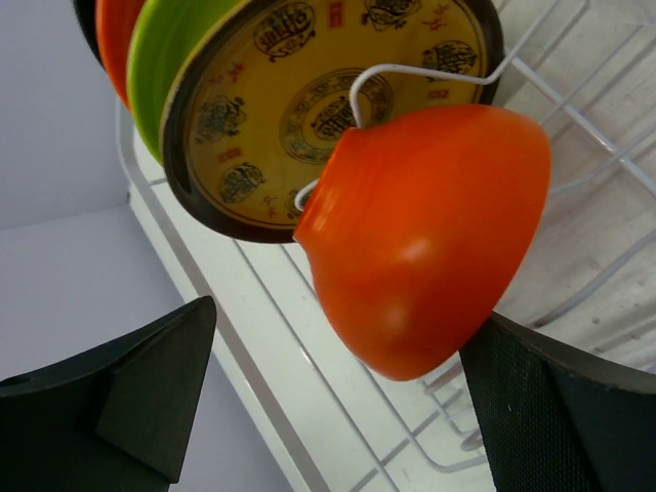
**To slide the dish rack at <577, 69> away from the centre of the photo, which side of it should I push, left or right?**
left

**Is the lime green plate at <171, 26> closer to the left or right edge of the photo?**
left

